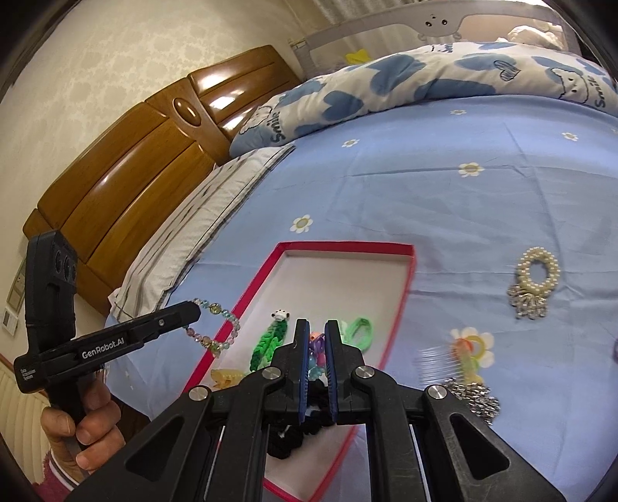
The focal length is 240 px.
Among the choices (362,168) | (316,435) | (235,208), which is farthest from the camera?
(235,208)

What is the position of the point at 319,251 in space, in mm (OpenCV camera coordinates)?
(8, -20, 347)

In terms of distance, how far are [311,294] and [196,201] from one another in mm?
616

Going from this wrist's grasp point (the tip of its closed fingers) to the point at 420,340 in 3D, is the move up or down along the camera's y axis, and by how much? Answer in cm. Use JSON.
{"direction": "down", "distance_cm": 3.6}

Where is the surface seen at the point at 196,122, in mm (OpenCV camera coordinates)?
(-552, -670, 864)

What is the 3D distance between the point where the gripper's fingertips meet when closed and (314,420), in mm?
109

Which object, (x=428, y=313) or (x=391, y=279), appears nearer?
(x=428, y=313)

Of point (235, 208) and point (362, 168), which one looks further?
point (235, 208)

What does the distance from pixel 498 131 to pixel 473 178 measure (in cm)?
21.9

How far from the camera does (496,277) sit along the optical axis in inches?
7.95

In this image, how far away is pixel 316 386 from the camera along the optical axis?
19.5 centimetres

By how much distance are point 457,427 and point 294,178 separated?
60.7 centimetres

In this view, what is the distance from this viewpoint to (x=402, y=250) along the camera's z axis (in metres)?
0.27

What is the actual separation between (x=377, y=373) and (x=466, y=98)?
806 mm

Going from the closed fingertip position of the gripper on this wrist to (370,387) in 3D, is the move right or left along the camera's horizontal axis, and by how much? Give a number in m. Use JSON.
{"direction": "right", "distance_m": 0.017}

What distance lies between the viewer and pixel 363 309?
0.853 feet

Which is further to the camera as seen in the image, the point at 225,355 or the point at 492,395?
the point at 225,355

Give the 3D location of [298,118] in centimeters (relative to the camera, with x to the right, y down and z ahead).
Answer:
(-5.8, -53.7, 74.9)

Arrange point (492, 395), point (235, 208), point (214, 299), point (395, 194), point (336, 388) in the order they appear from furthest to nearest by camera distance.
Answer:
point (235, 208), point (214, 299), point (395, 194), point (492, 395), point (336, 388)

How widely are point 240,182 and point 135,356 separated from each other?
0.56 meters

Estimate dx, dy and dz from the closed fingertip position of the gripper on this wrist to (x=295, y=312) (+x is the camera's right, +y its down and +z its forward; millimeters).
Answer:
(-25, 24, 171)

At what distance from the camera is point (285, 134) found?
0.80m

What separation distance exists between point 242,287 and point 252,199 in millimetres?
327

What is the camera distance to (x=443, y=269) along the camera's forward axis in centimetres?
24.3

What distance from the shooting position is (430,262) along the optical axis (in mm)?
258

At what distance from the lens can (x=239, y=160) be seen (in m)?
0.78

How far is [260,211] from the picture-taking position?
0.55m
